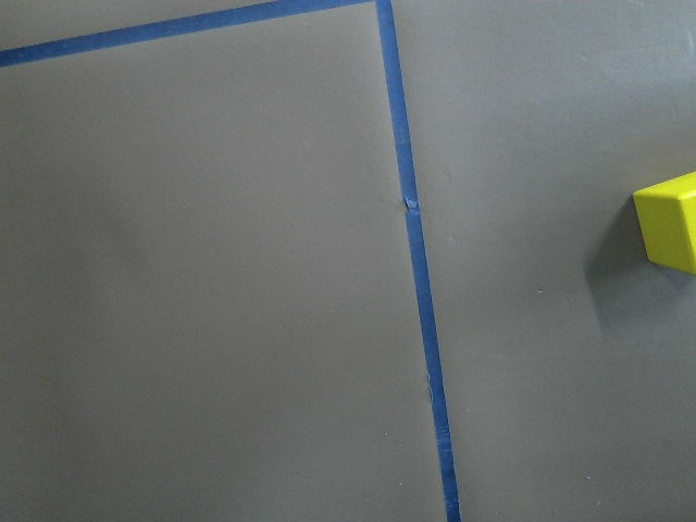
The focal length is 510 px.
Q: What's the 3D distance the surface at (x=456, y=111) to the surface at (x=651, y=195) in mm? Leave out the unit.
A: 129
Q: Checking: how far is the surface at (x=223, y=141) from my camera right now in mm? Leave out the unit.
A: 327
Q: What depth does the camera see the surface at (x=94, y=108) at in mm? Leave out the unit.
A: 326
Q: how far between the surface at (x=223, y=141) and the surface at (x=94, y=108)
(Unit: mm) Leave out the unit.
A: 86
